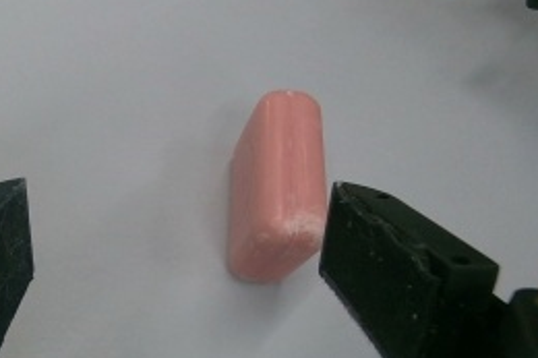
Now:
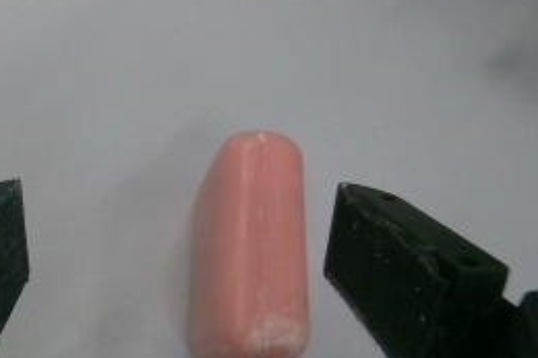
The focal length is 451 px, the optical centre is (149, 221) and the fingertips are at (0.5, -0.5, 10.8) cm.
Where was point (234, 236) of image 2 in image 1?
[269, 160]
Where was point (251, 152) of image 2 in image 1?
[281, 104]
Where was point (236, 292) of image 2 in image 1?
[273, 194]
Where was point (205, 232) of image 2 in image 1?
[244, 170]
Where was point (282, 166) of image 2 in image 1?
[306, 115]
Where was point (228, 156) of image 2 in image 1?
[263, 109]
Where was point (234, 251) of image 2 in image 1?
[270, 169]
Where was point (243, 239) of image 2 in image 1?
[277, 160]
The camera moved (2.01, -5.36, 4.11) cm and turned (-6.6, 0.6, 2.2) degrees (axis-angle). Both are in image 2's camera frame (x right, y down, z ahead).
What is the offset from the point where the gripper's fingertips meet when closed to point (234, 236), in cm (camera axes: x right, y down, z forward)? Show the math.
Same point in image 1: (269, 160)
Lens distortion: small
Without the rotation = (269, 160) rotated by (6.6, -0.6, -2.2) degrees = (263, 102)
Parallax in y = 102 − 236 = -134 px
Pixels from centre = 102 − 221 = -119 px
Depth = (focal length × move down − pixels from centre × move ahead) ÷ parallax = (451 × (-5.36) − (-119) × 4.11) ÷ (-134) = (-2417.36 − (-489.09)) ÷ (-134) = -1928.27 ÷ (-134) = 14.4 cm
Right of the camera = (x − centre x) × depth ÷ focal length = (234 − 149) × 14.4 ÷ 451 = 2.7 cm
Down from the camera = (y − centre y) × depth ÷ focal length = (236 − 221) × 14.4 ÷ 451 = 0.5 cm
Offset = (right, down, depth) − fingertips = (2.7, 0.5, 14.4) − (0.5, -0.5, 10.8) = (2.2, 1.0, 3.6) cm
If I closed now, would that point be between the fingertips? no
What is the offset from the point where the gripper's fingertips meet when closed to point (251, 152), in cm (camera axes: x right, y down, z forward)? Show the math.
Same point in image 1: (281, 104)
Lens distortion: small
Without the rotation = (281, 104) rotated by (6.6, -0.6, -2.2) degrees = (275, 42)
Parallax in y = 42 − 152 = -110 px
Pixels from centre = 42 − 221 = -179 px
Depth = (focal length × move down − pixels from centre × move ahead) ÷ parallax = (451 × (-5.36) − (-179) × 4.11) ÷ (-110) = (-2417.36 − (-735.69)) ÷ (-110) = -1681.67 ÷ (-110) = 15.3 cm
Right of the camera = (x − centre x) × depth ÷ focal length = (251 − 149) × 15.3 ÷ 451 = 3.5 cm
Down from the camera = (y − centre y) × depth ÷ focal length = (152 − 221) × 15.3 ÷ 451 = -2.3 cm
Offset = (right, down, depth) − fingertips = (3.5, -2.3, 15.3) − (0.5, -0.5, 10.8) = (3.0, -1.8, 4.5) cm
If I closed now, would that point be between the fingertips? no
